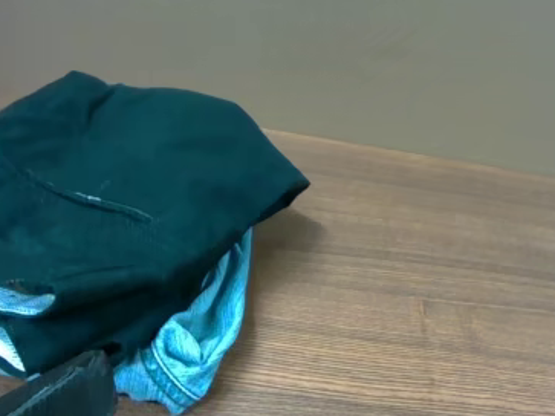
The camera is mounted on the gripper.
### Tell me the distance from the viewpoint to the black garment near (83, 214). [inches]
Depth: 13.3 inches.

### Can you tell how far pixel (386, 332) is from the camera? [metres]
Looks like 0.344 metres.

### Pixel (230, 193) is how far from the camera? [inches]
13.6 inches.

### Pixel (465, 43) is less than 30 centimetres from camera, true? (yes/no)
No.

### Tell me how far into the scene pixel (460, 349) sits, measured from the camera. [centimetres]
Somewhere near 33.4 centimetres.

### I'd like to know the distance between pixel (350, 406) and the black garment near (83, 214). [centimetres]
I get 20.5 centimetres.

